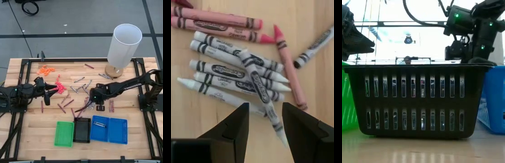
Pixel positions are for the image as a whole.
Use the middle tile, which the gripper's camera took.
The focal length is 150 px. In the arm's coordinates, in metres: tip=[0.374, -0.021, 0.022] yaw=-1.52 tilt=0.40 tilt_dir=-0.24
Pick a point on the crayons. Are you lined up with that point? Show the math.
Crayons: at (231, 72)
Spot straight below the gripper: (263, 104)
Gap right in the image ≈ -0.027 m
Gap up in the image ≈ 0.028 m
Image right, in the arm's axes = (cos(yaw), sin(yaw)) = (cos(-1.52), sin(-1.52)) = (0.051, -0.999)
Image up, in the arm's axes = (-sin(yaw), cos(yaw)) = (0.999, 0.051)
Move = gap right × image right + gap up × image up = -0.027 × (0.051, -0.999) + 0.028 × (0.999, 0.051) = (0.027, 0.028) m
Goal = tip + move = (0.374, -0.021) + (0.027, 0.028) = (0.401, 0.007) m
Distance to move = √(0.027² + 0.028²) = 0.039 m
Lined up (within 0.02 m)? 0.039 ≥ 0.02, so no
